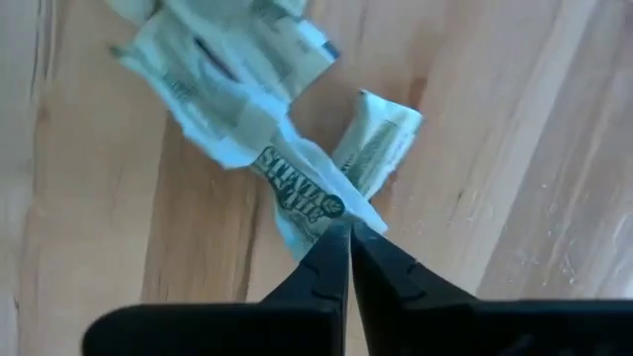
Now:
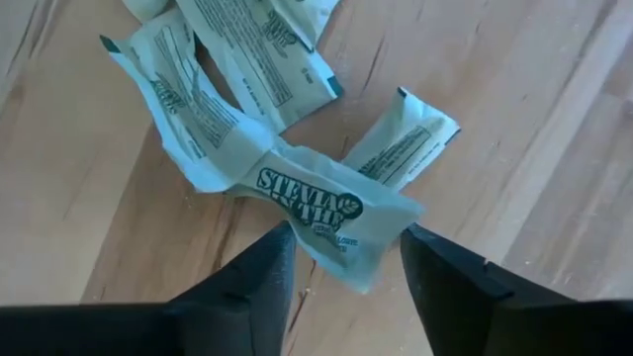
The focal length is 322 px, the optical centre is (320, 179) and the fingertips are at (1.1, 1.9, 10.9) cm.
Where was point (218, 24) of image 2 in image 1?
[208, 13]
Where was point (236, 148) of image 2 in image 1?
[249, 128]
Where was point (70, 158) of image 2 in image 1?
[102, 164]
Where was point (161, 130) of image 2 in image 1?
[180, 118]
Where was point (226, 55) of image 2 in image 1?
[222, 41]
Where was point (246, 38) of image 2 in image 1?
[237, 20]
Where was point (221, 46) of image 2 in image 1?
[215, 33]
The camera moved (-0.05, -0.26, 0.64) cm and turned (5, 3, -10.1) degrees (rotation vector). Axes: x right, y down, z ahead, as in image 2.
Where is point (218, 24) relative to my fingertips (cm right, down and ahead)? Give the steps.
Match in image 1: (208, 13)
Lens distortion: small
Without the rotation = (208, 13) rotated by (-5, -3, 10.1) degrees = (222, 27)
Disparity in x = 222 - 218 = 4 px, too small to triangulate
Depth by eye ~ 9.9 cm
Right of the camera = (x - centre x) * depth / focal length = (218 - 320) * 9.9 / 322 = -3.1 cm
Down from the camera = (y - centre y) * depth / focal length = (24 - 179) * 9.9 / 322 = -4.8 cm
Offset = (right, down, depth) - fingertips = (-3.1, -4.8, 9.9) - (1.1, 1.9, 10.9) = (-4.2, -6.7, -1.0) cm
Between the fingers? no
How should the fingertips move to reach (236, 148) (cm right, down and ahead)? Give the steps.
Match in image 1: (249, 128)
Lens distortion: small
Without the rotation = (249, 128) rotated by (-5, -3, 10.1) degrees = (240, 143)
Disparity in y = 143 - 148 = -5 px, too small to triangulate
Depth by eye ~ 9.5 cm
Right of the camera = (x - centre x) * depth / focal length = (236 - 320) * 9.5 / 322 = -2.5 cm
Down from the camera = (y - centre y) * depth / focal length = (148 - 179) * 9.5 / 322 = -0.9 cm
Offset = (right, down, depth) - fingertips = (-2.5, -0.9, 9.5) - (1.1, 1.9, 10.9) = (-3.6, -2.8, -1.4) cm
Between the fingers? no
